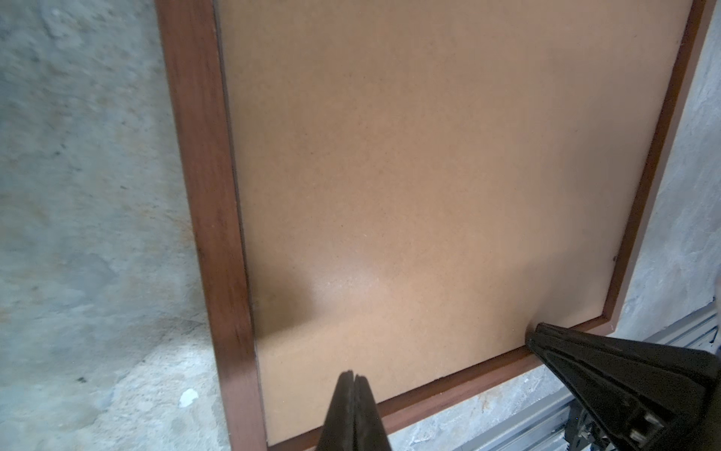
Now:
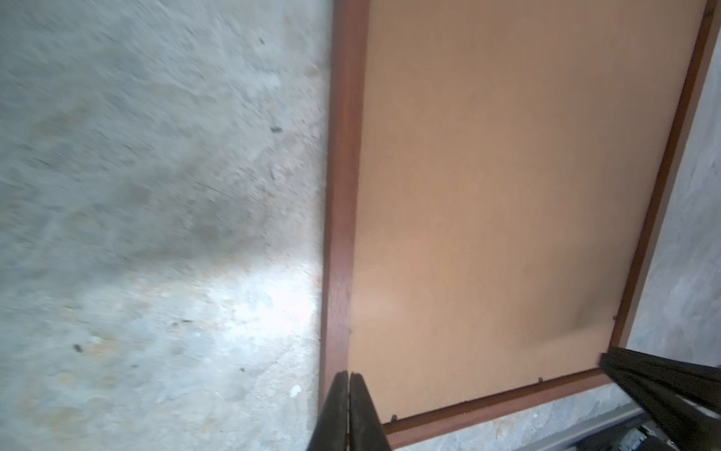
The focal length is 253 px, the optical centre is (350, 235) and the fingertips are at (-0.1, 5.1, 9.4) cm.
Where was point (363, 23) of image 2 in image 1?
out of view
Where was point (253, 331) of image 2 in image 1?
[86, 318]
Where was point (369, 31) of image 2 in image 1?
out of view
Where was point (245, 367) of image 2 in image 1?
[85, 375]
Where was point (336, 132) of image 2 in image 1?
out of view
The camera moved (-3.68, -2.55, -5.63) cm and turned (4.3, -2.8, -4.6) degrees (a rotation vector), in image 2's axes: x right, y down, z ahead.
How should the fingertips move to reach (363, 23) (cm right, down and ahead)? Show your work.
Same point in image 1: out of view, so can't triangulate
Depth by eye ≈ 12.8 cm
Right of the camera ≈ 0.7 cm
Down from the camera ≈ -10.1 cm
From the fingertips = (right, down, depth) − fingertips = (0.7, -10.1, 12.8) − (-0.1, 5.1, 9.4) = (0.8, -15.2, 3.4) cm
Is that point where the fingertips would close? no
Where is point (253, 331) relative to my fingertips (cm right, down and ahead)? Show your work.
Same point in image 1: (86, 318)
Lens distortion: small
With the camera's turn undone = (86, 318) rotated by (-4.3, 2.8, 4.6) degrees = (98, 314)
Shift in x = 98 − 253 = -155 px
Pixels from centre = 98 − 350 = -252 px
Depth = (focal length × move right − pixels from centre × move ahead) ÷ shift = (253 × (-3.68) − (-252) × (-5.63)) ÷ (-155) = (-931.04 − 1418.76) ÷ (-155) = -2349.8 ÷ (-155) = 15.2 cm
Right of the camera ≈ -5.8 cm
Down from the camera ≈ 5.3 cm
From the fingertips = (right, down, depth) − fingertips = (-5.8, 5.3, 15.2) − (-0.1, 5.1, 9.4) = (-5.7, 0.2, 5.8) cm
Is that point where the fingertips would close? no
